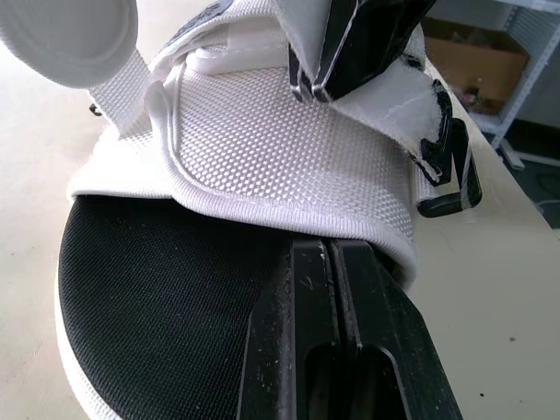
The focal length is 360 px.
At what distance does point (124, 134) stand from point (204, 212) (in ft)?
0.133

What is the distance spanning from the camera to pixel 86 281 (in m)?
0.093

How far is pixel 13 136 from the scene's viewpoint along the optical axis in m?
0.169

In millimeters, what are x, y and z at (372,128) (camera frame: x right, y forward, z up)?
(24, 93, 21)

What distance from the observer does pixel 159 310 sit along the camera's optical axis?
89 millimetres

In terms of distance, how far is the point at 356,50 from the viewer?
0.267 feet

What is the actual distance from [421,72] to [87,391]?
118 millimetres

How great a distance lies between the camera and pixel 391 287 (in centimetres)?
6.7

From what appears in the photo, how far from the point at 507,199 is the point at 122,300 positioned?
0.183m

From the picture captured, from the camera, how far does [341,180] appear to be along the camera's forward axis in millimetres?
93

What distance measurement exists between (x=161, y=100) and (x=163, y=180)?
0.025m

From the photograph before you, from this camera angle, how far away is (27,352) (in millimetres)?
99

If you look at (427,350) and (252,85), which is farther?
(252,85)

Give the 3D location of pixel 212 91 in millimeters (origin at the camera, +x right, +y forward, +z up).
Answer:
(-19, 101, 33)

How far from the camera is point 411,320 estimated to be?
64 mm

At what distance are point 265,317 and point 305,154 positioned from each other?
47 millimetres

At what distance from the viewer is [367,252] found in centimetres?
7.2

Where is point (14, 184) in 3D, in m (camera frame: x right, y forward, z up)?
(-0.107, 0.146, 0.010)

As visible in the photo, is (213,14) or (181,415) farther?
(213,14)

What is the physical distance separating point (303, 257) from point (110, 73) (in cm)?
6.7

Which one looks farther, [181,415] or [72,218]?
[72,218]
